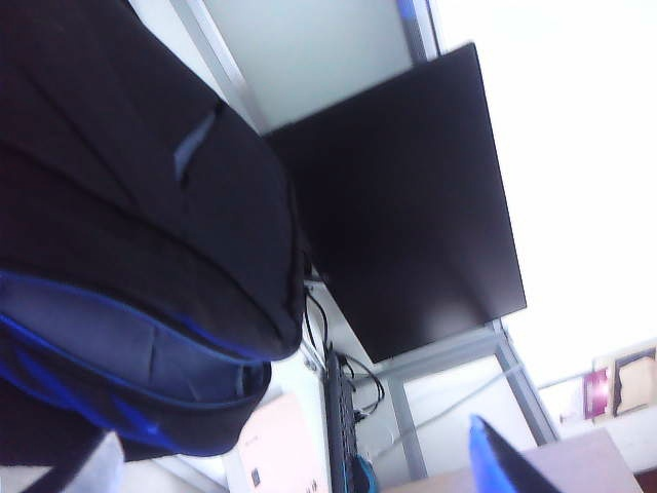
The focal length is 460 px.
**Compute the lateral displacement of the backpack at <133, 235> from the center of the fingertips. Measure in centimeters.**
left: 9.6 centimeters

**Checking: how far is the backpack at <133, 235> from my camera right now (centimeters)?**
23.9 centimeters

